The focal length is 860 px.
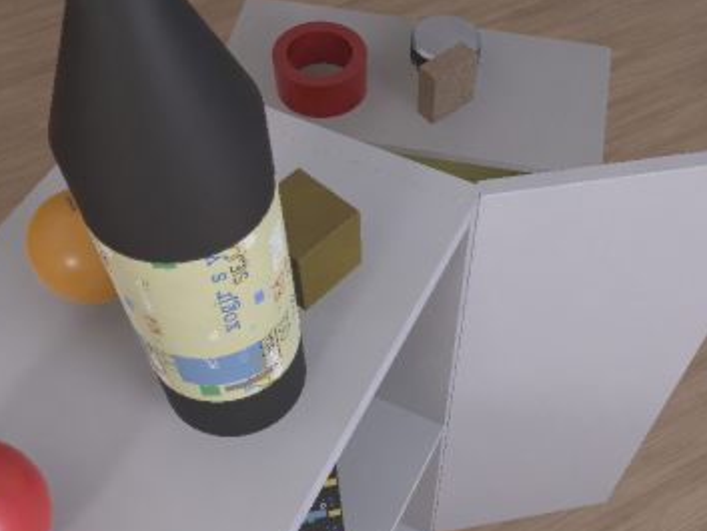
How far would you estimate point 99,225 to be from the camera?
324 mm

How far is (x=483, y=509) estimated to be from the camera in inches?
39.75

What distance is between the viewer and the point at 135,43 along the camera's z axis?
27.6 centimetres

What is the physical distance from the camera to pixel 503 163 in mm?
994

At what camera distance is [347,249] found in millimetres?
491

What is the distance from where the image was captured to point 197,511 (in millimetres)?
426

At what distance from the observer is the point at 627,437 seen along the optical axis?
90.2 cm

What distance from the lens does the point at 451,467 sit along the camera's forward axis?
2.908 feet
